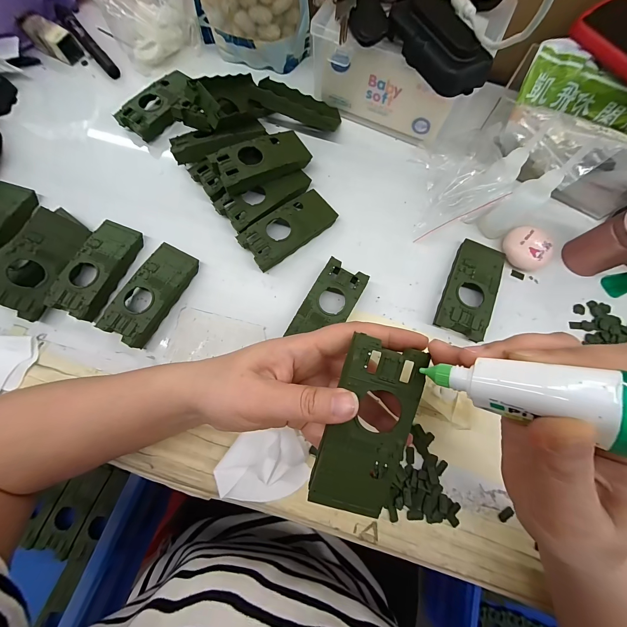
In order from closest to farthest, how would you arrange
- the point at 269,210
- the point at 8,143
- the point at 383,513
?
the point at 383,513, the point at 269,210, the point at 8,143

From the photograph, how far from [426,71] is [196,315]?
31.7cm

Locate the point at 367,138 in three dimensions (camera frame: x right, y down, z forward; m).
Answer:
(0.068, -0.219, 0.346)

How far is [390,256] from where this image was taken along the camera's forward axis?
1.002ft

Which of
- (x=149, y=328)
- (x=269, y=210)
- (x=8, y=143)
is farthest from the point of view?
(x=8, y=143)

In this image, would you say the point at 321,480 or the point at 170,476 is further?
the point at 170,476

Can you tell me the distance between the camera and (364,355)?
6.22 inches

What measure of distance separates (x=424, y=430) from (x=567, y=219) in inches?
11.97

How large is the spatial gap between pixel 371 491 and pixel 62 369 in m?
0.306

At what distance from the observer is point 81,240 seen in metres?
0.286

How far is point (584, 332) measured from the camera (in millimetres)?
286

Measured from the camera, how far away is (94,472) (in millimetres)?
379

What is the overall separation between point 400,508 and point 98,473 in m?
0.398

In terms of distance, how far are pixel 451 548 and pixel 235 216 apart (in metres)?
0.371

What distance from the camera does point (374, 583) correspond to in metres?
0.335

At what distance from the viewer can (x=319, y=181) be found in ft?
1.055

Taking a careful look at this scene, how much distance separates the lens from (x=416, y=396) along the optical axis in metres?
0.161

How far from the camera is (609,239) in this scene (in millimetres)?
262

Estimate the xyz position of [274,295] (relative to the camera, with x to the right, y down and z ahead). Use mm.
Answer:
(-41, -19, 293)

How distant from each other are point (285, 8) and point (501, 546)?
587 mm

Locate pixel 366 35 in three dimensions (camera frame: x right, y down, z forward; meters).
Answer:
(0.049, -0.257, 0.256)

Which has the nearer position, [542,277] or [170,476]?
[170,476]

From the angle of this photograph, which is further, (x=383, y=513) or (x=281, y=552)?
(x=281, y=552)
